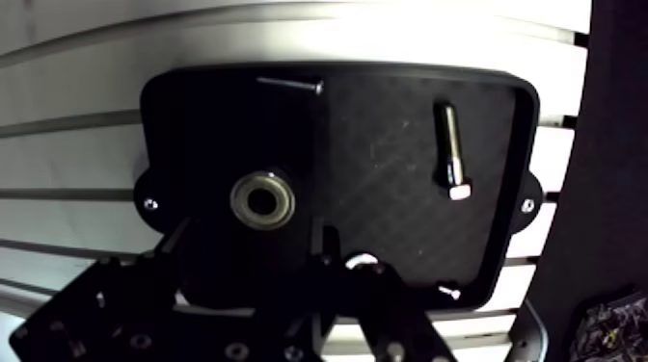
**Question:** The spot at [562, 229] vs the spot at [94, 223]: is the first one farther from the camera? Yes or no?
**Answer:** Yes.

**Question:** Is the distance from the camera to the spot at [408, 36] greater than the distance to the spot at [337, 174]? Yes or no?
**Answer:** No.

**Question:** Give an estimate of the distance between the spot at [337, 174] and the spot at [110, 70].
**Answer:** 14.1 centimeters.

